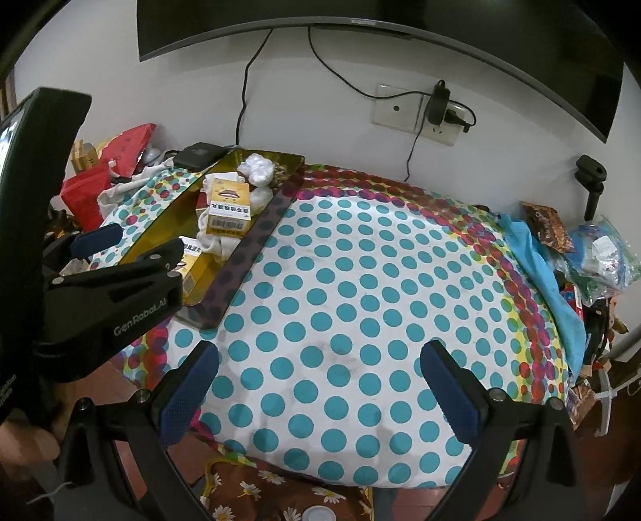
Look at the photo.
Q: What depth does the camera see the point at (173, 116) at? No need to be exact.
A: 19 in.
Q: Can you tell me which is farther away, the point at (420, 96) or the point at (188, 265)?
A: The point at (420, 96).
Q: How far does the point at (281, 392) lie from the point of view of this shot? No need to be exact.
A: 9 in.
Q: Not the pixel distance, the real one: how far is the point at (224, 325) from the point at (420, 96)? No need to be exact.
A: 19 in.
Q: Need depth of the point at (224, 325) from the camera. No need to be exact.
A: 10 in.
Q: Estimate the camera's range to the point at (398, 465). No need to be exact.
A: 7 in.
